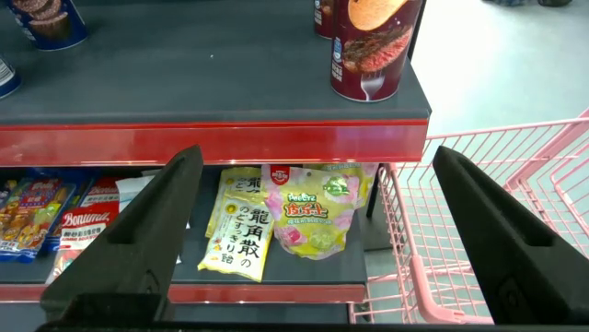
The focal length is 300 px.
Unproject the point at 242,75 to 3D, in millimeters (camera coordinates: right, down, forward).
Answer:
(-52, -96, 319)

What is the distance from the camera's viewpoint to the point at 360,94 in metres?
0.271

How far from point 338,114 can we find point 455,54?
2.294 meters

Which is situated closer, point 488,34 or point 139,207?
point 139,207

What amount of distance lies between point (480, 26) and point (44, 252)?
9.725ft

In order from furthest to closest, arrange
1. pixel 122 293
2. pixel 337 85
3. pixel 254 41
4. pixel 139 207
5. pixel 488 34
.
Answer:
pixel 488 34 → pixel 254 41 → pixel 337 85 → pixel 139 207 → pixel 122 293

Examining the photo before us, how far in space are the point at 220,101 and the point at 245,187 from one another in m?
0.436

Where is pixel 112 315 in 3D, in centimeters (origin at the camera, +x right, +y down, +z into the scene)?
(-3.6, 3.0, 6.1)

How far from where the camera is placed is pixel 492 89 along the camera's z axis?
1877 millimetres

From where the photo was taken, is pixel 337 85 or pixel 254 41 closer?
pixel 337 85

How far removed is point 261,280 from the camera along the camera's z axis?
0.590 meters

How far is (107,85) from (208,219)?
41.4 centimetres

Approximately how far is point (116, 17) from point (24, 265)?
1.783ft

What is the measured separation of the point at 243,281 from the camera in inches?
23.12

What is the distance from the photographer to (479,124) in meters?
1.684

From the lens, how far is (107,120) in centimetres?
27.8

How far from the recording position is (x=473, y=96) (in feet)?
6.042

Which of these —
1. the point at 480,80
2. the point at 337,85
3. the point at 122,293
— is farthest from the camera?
the point at 480,80

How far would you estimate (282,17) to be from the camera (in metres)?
0.420

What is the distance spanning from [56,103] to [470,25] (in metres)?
2.870

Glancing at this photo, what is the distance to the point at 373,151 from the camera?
10.85 inches

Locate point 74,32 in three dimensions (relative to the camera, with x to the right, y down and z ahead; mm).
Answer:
(-269, -165, 375)
